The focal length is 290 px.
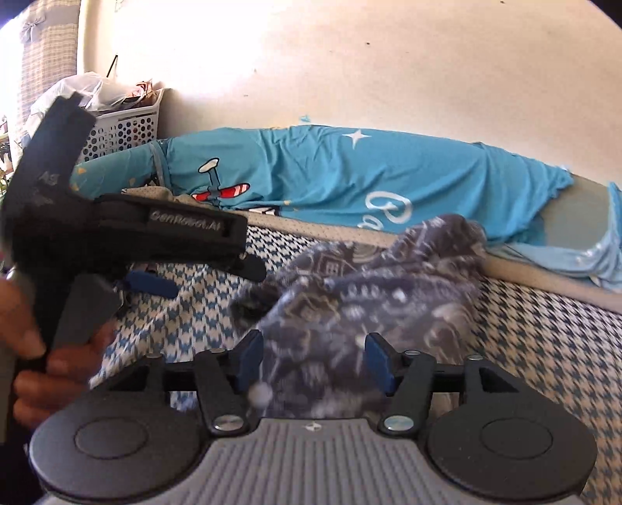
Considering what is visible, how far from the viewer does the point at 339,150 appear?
447mm

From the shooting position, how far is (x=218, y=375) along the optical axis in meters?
0.079

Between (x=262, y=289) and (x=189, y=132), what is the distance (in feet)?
2.212

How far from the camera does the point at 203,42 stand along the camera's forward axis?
547 mm

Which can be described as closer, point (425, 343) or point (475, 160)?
point (425, 343)

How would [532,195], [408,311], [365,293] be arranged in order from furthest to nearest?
[532,195]
[365,293]
[408,311]

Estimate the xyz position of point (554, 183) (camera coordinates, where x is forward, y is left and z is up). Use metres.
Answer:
(0.297, -0.352, 0.124)

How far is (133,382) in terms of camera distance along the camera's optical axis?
0.065 meters

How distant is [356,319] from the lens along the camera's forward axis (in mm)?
222

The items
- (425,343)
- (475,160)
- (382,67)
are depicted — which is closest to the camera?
(425,343)

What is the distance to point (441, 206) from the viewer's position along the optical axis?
393mm

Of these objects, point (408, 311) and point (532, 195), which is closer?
point (408, 311)

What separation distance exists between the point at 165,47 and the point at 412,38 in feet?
2.365

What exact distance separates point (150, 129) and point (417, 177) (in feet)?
2.408

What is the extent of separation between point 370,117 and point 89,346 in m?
0.537

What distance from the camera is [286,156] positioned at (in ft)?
1.607

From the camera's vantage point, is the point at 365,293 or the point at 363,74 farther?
the point at 363,74

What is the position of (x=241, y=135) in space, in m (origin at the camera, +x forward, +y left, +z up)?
(0.538, 0.147, 0.274)

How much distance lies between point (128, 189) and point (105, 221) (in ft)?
1.934

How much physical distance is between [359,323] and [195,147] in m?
0.584

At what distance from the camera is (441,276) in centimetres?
24.2

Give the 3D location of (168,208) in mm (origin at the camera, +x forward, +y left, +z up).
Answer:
(118, 66, 27)

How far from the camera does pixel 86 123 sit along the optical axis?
9.8 centimetres
